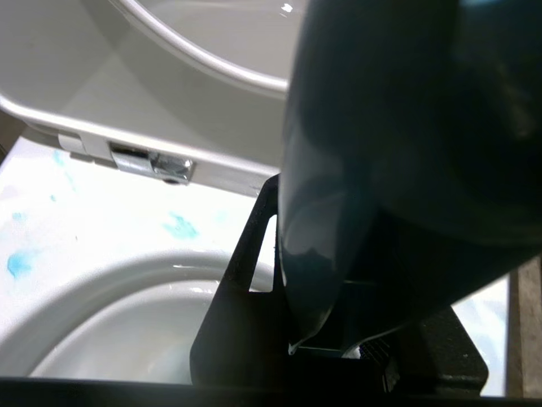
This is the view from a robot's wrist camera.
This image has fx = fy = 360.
d(the chrome hinges located at (150,164), the spot at (270,89)):
119 mm
the chrome hinges located at (150,164) camera depth:
268 mm
camera proximity the spot at (108,310) vs the spot at (115,41):
the spot at (115,41)
depth at the spot at (270,89):
194 mm
the spot at (176,47) compared to the spot at (232,237), nearer:
the spot at (176,47)
the spot at (89,39) distance to camera:
200 mm
the spot at (230,135) distance from viewpoint:
228 mm
distance the spot at (230,135) to the spot at (115,41):
80 mm
